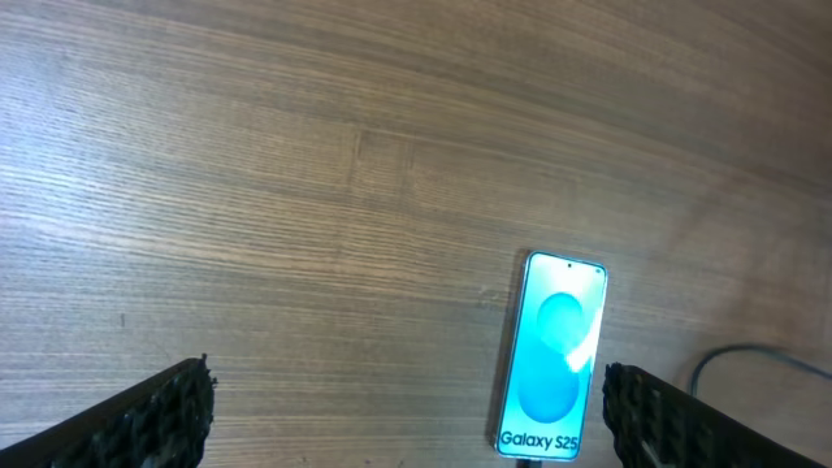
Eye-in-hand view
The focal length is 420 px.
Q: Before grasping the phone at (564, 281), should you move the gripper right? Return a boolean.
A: true
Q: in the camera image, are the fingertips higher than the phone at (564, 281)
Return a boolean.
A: false
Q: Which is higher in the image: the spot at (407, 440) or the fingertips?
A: the fingertips
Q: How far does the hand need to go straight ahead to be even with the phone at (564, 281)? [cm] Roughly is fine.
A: approximately 19 centimeters
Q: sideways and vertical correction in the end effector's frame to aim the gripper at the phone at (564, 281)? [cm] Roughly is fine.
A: 11 centimeters to the right, 9 centimeters down
